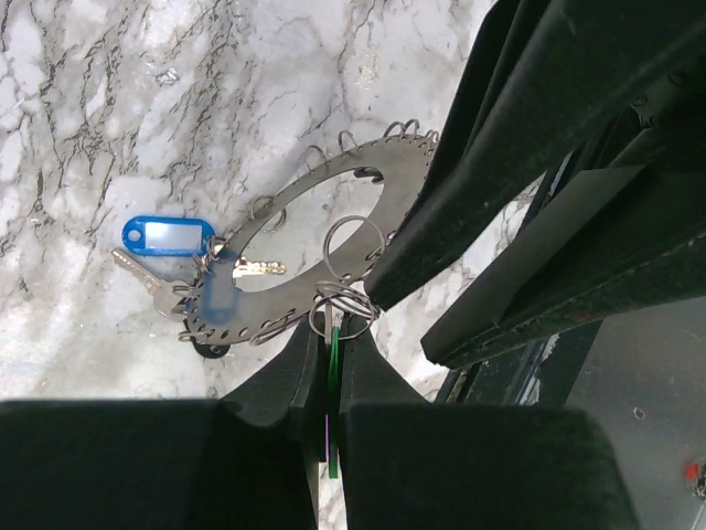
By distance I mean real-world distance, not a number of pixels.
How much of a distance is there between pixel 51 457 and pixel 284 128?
0.828ft

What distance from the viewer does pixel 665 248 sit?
2.68 inches

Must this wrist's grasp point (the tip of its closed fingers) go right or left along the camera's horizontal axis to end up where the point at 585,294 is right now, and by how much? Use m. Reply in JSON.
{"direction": "right", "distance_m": 0.048}

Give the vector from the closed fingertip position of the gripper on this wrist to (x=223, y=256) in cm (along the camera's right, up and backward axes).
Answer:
(-7.2, 2.7, -10.5)

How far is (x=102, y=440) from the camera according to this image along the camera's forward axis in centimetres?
3.2

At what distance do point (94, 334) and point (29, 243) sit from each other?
57 millimetres

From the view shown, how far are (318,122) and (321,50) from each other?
4.3 centimetres

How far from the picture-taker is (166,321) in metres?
0.251

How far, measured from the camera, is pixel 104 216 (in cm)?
22.9

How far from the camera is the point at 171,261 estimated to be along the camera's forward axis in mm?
247

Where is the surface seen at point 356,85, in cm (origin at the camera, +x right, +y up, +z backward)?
(0.0, 11.9, -27.8)

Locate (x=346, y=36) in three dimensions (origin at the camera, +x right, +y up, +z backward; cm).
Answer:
(-0.6, 14.6, -27.0)

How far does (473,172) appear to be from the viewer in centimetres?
7.4

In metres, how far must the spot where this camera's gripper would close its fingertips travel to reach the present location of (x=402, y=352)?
0.192

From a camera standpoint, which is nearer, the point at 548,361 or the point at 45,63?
the point at 45,63

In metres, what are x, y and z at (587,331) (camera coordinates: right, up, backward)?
(0.228, -0.061, -0.424)

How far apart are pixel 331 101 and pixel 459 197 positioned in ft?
0.720

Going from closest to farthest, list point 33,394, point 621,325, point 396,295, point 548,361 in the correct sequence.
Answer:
point 396,295
point 33,394
point 548,361
point 621,325

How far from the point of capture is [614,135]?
38.3cm

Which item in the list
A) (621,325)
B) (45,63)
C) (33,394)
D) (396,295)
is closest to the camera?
(396,295)

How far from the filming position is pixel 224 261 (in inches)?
10.01

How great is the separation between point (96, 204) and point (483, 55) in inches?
8.25

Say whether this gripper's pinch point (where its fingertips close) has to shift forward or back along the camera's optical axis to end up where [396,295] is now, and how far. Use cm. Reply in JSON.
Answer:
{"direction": "back", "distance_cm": 4.9}

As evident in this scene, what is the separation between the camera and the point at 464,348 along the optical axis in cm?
10.0

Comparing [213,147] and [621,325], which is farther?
[621,325]

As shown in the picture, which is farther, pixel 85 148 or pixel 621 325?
pixel 621 325

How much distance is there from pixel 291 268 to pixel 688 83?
0.224 m
